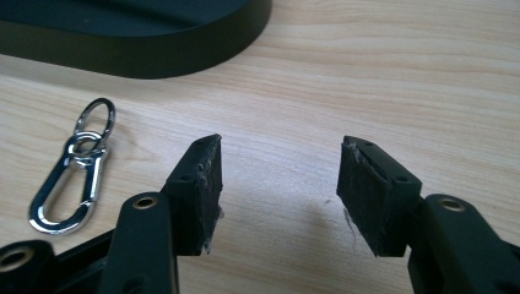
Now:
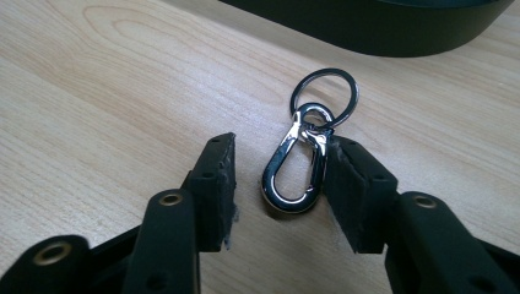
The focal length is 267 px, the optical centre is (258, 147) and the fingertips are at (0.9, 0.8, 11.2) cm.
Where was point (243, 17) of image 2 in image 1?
[40, 68]
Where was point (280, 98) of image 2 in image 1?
[65, 134]
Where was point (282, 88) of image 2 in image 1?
[69, 124]
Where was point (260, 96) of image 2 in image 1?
[47, 135]
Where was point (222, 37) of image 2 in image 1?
[16, 90]
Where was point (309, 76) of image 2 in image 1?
[86, 109]
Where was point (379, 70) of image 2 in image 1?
[161, 90]
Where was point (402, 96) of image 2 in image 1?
[178, 108]
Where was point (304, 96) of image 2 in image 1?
[88, 126]
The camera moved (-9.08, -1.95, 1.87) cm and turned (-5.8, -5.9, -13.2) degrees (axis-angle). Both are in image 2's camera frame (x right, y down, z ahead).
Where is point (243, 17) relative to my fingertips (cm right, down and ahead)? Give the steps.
Match in image 1: (40, 68)
Lens distortion: small
Without the rotation = (40, 68) rotated by (5.8, 5.9, 13.2) degrees = (99, 1)
Disparity in x = 99 - 243 = -144 px
Pixels from centre = 99 - 258 = -159 px
Depth = (focal length × move right - pixels from centre × move ahead) / disparity = (267 × (-9.08) - (-159) × 1.87) / (-144) = (-2424.36 - (-297.33)) / (-144) = -2127.03 / (-144) = 14.8 cm
Right of the camera = (x - centre x) × depth / focal length = (243 - 258) × 14.8 / 267 = -0.8 cm
Down from the camera = (y - centre y) × depth / focal length = (17 - 147) × 14.8 / 267 = -7.2 cm
Offset = (right, down, depth) - fingertips = (-0.8, -7.2, 14.8) - (0.9, 0.8, 11.2) = (-1.7, -8.0, 3.6) cm
Between the fingers? no
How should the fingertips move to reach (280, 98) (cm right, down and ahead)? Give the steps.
Match in image 1: (65, 134)
Lens distortion: small
Without the rotation = (65, 134) rotated by (5.8, 5.9, 13.2) degrees = (111, 70)
Disparity in x = 111 - 280 = -169 px
Pixels from centre = 111 - 258 = -147 px
Depth = (focal length × move right - pixels from centre × move ahead) / disparity = (267 × (-9.08) - (-147) × 1.87) / (-169) = (-2424.36 - (-274.89)) / (-169) = -2149.47 / (-169) = 12.7 cm
Right of the camera = (x - centre x) × depth / focal length = (280 - 258) × 12.7 / 267 = 1.0 cm
Down from the camera = (y - centre y) × depth / focal length = (98 - 147) × 12.7 / 267 = -2.3 cm
Offset = (right, down, depth) - fingertips = (1.0, -2.3, 12.7) - (0.9, 0.8, 11.2) = (0.1, -3.1, 1.5) cm
Between the fingers? no
